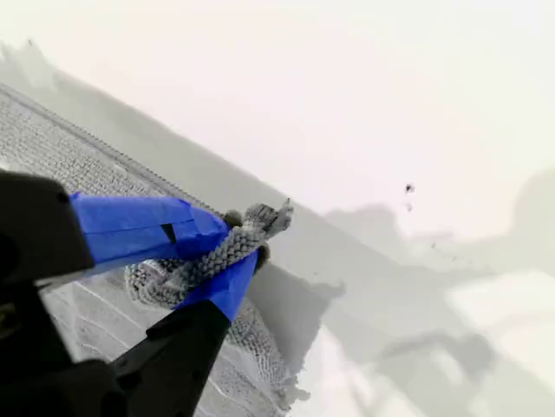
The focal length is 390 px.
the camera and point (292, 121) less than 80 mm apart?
no
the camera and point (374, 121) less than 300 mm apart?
yes
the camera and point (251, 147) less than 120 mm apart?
no
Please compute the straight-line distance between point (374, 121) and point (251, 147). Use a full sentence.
Measured point to point, point (374, 121) and point (251, 147) are 59 mm apart.
